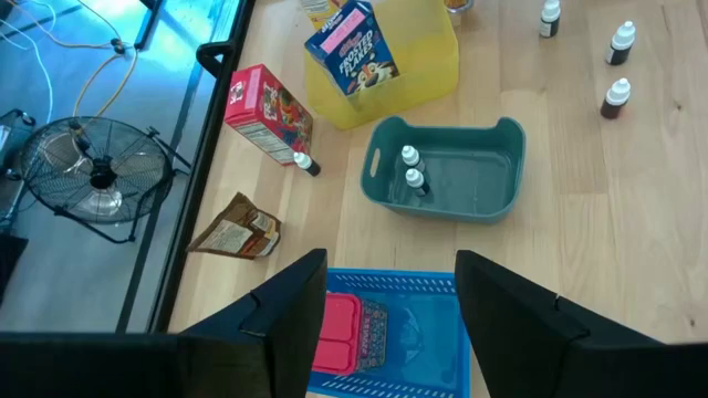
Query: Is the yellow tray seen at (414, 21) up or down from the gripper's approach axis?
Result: up
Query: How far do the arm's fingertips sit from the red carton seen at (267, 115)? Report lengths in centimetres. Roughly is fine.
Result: 34
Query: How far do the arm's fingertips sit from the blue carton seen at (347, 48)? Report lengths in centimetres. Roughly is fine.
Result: 33
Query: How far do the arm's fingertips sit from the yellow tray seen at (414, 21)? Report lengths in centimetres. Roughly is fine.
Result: 45
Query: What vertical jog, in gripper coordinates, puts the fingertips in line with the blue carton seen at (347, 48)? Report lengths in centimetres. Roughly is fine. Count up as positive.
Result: 8
